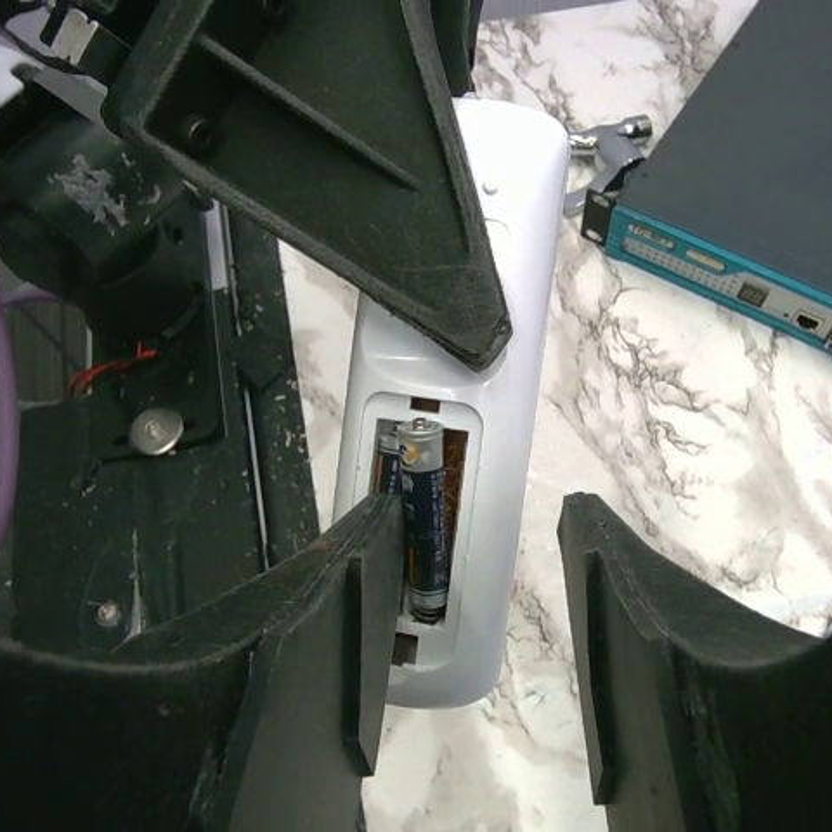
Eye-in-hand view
Question: How far does the TCP still need to travel forward to reach the level of the slim battery @ (x=420, y=437)? Tell me briefly.
Answer: Estimated 9 millimetres.

Question: How far to the left or right of where the gripper is pointing is the slim battery @ (x=420, y=437)? Answer in a sentence.
Answer: It comes to 13 millimetres to the left.

